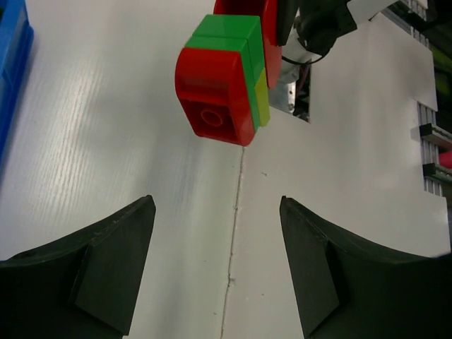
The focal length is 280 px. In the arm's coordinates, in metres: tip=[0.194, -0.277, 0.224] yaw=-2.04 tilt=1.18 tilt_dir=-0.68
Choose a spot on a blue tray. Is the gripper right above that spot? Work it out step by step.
Blue tray: pixel (16, 32)
Where the gripper would land: (145, 226)
Gap right in the image ≈ -0.142 m
Gap up in the image ≈ 0.172 m
Image right, in the arm's axes = (cos(yaw), sin(yaw)) = (cos(-2.04), sin(-2.04)) = (-0.452, -0.892)
Image up, in the arm's axes = (-sin(yaw), cos(yaw)) = (0.892, -0.452)
Move = gap right × image right + gap up × image up = -0.142 × (-0.452, -0.892) + 0.172 × (0.892, -0.452) = (0.218, 0.049) m
New position = tip + move = (0.194, -0.277) + (0.218, 0.049) = (0.412, -0.228) m
Length of the move = √(0.218² + 0.049²) = 0.223 m
Lined up (within 0.02 m)? 0.223 ≥ 0.02, so no
